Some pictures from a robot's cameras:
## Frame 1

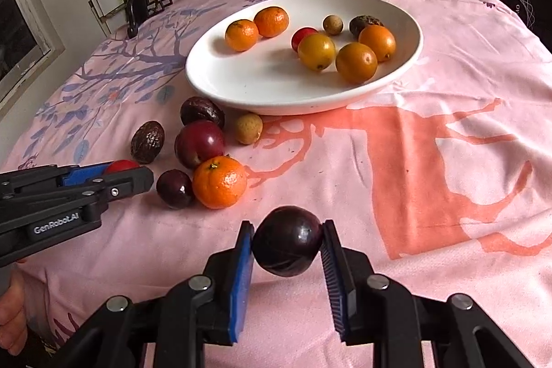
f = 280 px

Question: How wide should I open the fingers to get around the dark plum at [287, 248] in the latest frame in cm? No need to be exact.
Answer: About 3 centimetres across.

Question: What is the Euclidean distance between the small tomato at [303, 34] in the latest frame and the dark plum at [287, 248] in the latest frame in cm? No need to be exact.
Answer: That's roughly 24 centimetres.

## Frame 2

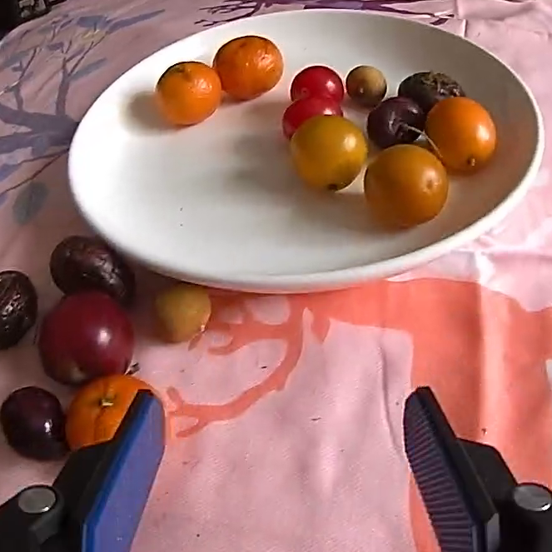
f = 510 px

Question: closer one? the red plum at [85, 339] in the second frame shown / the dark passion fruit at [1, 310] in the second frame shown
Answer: It's the red plum.

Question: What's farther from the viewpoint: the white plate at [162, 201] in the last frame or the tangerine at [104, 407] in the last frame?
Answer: Probably the white plate.

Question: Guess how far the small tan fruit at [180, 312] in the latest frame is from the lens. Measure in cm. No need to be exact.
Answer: 20 centimetres.

